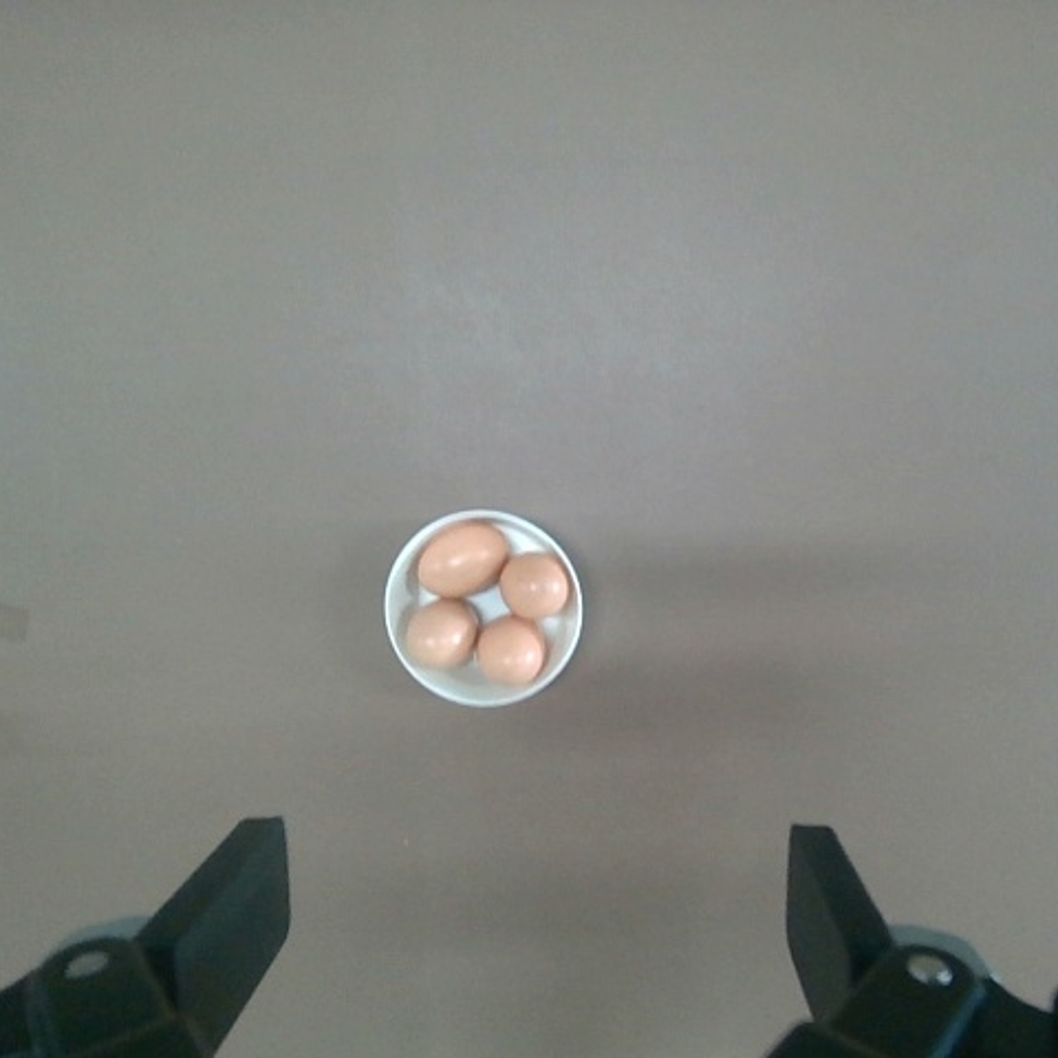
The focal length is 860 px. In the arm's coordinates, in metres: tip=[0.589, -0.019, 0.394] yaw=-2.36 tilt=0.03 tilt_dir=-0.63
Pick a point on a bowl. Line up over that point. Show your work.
Bowl: pixel (406, 649)
Going straight down, the gripper lands at: (583, 569)
Offset right in the image ~ -0.107 m
Offset up in the image ~ -0.043 m
Image right, in the arm's axes = (cos(yaw), sin(yaw)) = (cos(-2.36), sin(-2.36)) = (-0.710, -0.704)
Image up, in the arm's axes = (-sin(yaw), cos(yaw)) = (0.704, -0.710)
Move = offset right * image right + offset up * image up = -0.107 * (-0.710, -0.704) + (-0.043) * (0.704, -0.710) = (0.046, 0.106) m
Target = tip + move = (0.589, -0.019) + (0.046, 0.106) = (0.635, 0.087) m
Distance to move = sqrt(0.046**2 + 0.106**2) = 0.116 m
Lined up already (within 0.02 m)? 0.116 >= 0.02, so no
